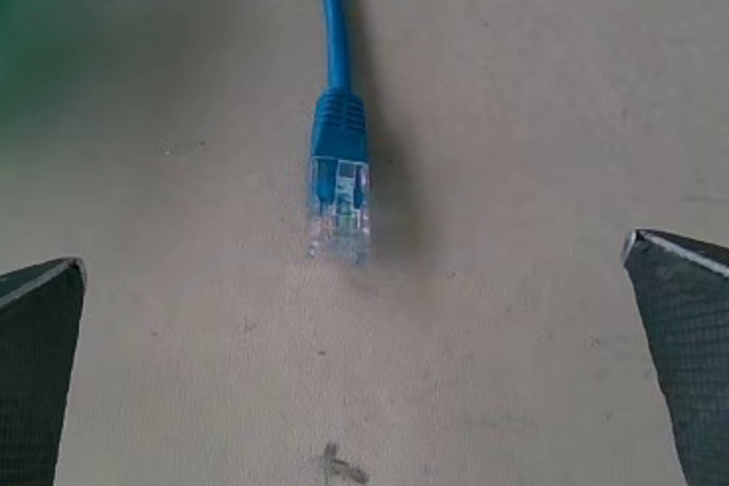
Input: Give your best guess for how wide the plug at (338, 135) is.
Output: 1 cm
Input: Estimate the distance from the camera to the plug at (338, 135).
Output: 16 cm
